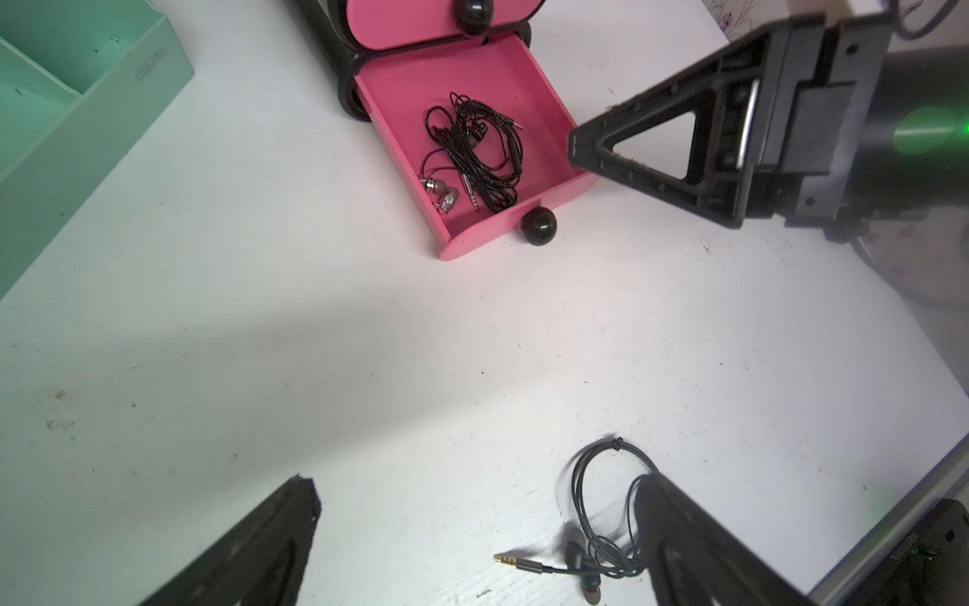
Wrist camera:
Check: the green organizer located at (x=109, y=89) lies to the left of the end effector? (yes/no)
Yes

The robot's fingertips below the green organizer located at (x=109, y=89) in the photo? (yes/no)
Yes

